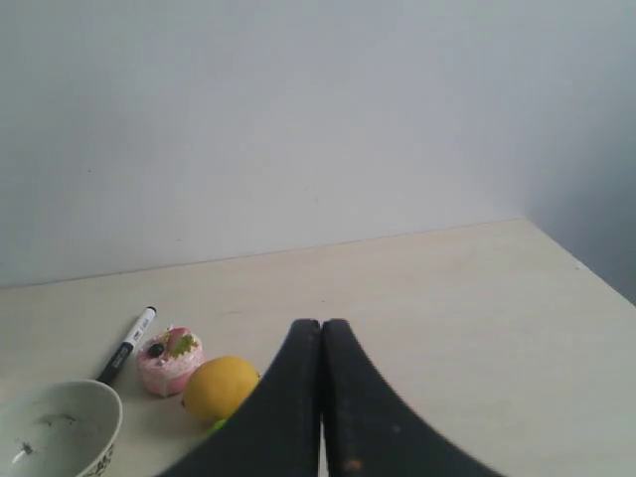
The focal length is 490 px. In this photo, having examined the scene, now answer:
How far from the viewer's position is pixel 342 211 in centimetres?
73.0

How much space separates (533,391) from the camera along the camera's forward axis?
18.57 inches

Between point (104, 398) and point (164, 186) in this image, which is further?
point (164, 186)

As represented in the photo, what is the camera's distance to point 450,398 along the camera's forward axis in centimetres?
47.1

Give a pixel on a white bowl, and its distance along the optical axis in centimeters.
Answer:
(55,427), 45.1 centimeters

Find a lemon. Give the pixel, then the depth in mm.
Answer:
[221, 389], 437 mm

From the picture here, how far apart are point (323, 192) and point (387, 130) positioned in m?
0.125

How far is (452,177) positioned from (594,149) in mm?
217

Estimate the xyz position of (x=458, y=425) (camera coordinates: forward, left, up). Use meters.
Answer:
(0.442, -0.127, -0.184)

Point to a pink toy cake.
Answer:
[170,361]

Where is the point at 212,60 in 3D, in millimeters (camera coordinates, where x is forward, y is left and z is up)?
(604, 128, 196)

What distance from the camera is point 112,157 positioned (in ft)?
2.123

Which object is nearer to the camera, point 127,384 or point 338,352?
point 338,352

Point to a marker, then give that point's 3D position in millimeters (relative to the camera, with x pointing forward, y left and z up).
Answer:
(128, 344), at (560, 213, -141)

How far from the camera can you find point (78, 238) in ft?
2.278

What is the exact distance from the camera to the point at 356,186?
713 millimetres

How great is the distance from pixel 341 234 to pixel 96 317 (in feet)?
1.165

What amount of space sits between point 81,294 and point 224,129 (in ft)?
0.994

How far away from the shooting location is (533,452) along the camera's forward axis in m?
0.413

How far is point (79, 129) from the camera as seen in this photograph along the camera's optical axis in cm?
62.4
